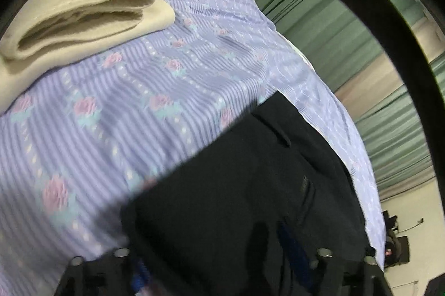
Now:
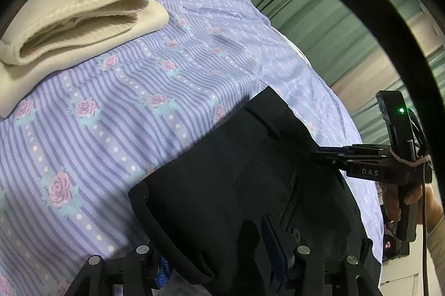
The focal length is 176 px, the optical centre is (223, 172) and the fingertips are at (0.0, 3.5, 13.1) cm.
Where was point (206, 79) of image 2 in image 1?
[213, 81]
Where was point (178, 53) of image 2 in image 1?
[184, 53]
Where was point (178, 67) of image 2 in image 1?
[183, 67]
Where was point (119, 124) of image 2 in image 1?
[119, 126]
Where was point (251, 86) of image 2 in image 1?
[259, 90]
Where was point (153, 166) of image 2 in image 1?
[154, 174]
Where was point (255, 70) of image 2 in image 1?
[262, 73]
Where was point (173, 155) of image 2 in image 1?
[176, 163]
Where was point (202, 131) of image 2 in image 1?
[208, 136]
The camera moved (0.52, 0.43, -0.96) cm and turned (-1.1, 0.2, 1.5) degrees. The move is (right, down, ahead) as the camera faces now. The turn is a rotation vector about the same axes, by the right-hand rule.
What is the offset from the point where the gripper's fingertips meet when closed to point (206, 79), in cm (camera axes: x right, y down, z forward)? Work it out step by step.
In image 1: (213, 81)
Lens distortion: too large to triangulate
Depth by eye: about 19.0 cm
Right of the camera: about -2.0 cm
Down from the camera: about -11.2 cm
From the fingertips = (right, down, depth) - fingertips = (-2.0, -11.2, 19.0) - (0.0, 3.5, 13.1) = (-2.0, -14.7, 5.9) cm
Is that point where the fingertips would close? no
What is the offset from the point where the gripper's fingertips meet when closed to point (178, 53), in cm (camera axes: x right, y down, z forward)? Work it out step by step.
In image 1: (184, 53)
Lens distortion: too large to triangulate
Depth by eye: about 19.6 cm
Right of the camera: about -6.3 cm
Down from the camera: about -16.5 cm
From the fingertips = (right, down, depth) - fingertips = (-6.3, -16.5, 19.6) - (0.0, 3.5, 13.1) = (-6.3, -20.0, 6.5) cm
Is that point where the fingertips would close? no
